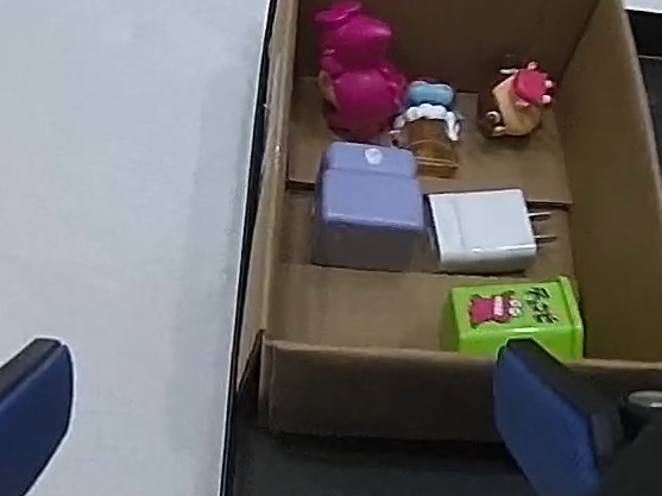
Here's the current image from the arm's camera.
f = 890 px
Picture this frame reflected across its horizontal center line. On which side of the white charger, right or left, does the lilac block @ (365, 184) land?
left
Suppose a toss meant for the white charger hit the lilac block @ (365, 184) instead. Did it go wide to the right or left of the target, as seen by the camera?
left
